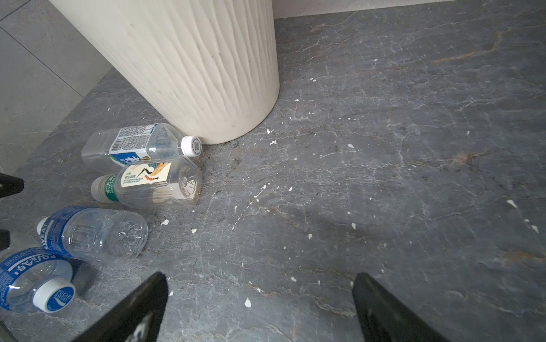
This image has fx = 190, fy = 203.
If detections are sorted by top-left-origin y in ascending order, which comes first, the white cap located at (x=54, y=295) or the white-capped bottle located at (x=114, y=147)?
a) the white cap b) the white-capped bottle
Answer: b)
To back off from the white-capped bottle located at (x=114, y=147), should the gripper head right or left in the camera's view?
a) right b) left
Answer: a)
